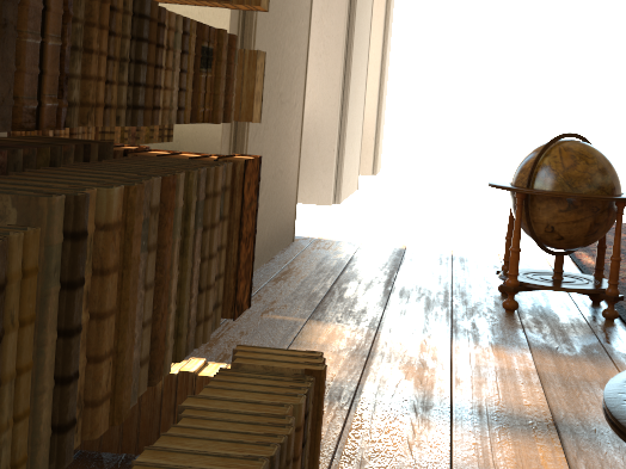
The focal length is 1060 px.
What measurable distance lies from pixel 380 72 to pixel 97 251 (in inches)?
849

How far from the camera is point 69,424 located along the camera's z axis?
2295 mm

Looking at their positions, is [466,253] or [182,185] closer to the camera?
[182,185]

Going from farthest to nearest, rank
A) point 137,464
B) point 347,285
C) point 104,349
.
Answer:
point 347,285, point 137,464, point 104,349

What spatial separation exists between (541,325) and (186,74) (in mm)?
5372

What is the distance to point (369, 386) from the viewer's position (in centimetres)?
579

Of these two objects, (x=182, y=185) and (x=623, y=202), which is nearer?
(x=182, y=185)

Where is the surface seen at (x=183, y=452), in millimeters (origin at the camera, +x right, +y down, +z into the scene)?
(-335, 569, 2836)

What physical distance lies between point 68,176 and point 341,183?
13506 mm

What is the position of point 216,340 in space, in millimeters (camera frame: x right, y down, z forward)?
(-586, 651, 6633)

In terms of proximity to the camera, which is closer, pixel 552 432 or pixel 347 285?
pixel 552 432

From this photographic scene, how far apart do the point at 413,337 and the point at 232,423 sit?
4.10 meters

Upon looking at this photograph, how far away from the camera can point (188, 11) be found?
787 centimetres

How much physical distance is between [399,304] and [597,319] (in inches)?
61.7

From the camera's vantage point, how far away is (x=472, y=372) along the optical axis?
6.25m

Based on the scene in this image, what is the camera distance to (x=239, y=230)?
381 centimetres

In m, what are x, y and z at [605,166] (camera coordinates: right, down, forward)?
(2.30, -0.53, 8.19)

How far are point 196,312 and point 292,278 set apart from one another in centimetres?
573

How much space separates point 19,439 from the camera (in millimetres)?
2080

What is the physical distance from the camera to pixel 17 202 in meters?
2.14

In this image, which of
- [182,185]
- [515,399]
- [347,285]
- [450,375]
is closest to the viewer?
[182,185]

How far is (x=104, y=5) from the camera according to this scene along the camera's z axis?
226cm

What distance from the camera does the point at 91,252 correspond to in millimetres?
2394
